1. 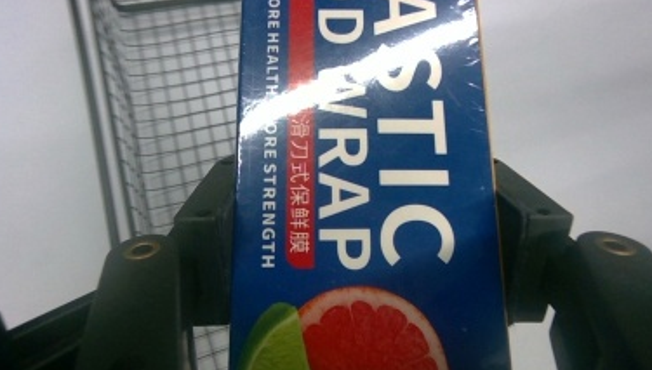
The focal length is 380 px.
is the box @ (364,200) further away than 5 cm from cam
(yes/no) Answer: Yes
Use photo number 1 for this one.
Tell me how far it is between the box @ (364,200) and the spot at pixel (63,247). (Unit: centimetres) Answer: Around 26.3 cm
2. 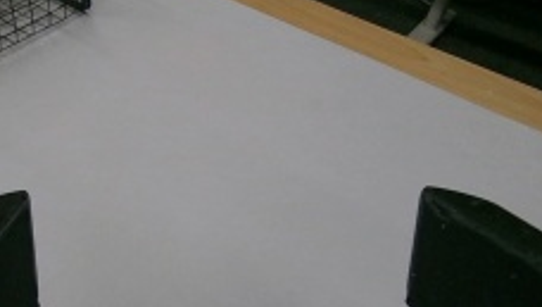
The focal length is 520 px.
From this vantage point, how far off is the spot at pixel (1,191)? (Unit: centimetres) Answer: Around 23.0 cm
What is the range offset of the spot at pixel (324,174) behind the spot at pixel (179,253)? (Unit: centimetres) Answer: Around 5.1 cm
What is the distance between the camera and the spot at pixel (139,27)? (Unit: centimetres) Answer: Around 34.2 cm
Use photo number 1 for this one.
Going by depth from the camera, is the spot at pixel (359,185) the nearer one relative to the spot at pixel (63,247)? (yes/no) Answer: Yes
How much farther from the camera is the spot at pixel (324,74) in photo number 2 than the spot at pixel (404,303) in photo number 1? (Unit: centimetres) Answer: 27.8 cm
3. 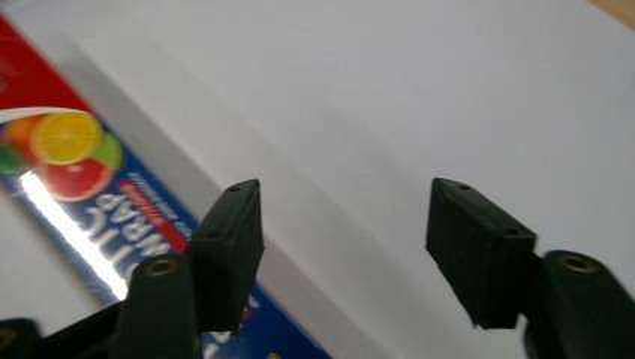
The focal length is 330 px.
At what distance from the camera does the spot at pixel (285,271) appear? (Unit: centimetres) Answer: Around 19.0 cm
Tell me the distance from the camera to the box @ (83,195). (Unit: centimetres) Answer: Around 15.0 cm
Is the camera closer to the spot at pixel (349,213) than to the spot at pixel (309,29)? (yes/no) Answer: Yes
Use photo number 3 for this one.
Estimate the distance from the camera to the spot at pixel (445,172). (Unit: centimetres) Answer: Around 21.4 cm
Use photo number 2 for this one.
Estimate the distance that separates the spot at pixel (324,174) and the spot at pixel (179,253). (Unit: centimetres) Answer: Around 9.1 cm
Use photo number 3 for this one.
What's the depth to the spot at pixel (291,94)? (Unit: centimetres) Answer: Around 22.9 cm
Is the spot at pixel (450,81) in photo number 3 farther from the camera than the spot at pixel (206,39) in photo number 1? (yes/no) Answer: No
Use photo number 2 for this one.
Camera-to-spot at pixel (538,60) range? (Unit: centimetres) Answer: Around 175.1 cm
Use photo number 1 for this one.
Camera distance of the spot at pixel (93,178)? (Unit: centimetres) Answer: Around 26.5 cm
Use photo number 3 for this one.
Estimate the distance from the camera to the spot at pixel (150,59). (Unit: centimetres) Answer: Around 23.3 cm
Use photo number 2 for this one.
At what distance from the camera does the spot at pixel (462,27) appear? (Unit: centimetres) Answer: Around 181.9 cm
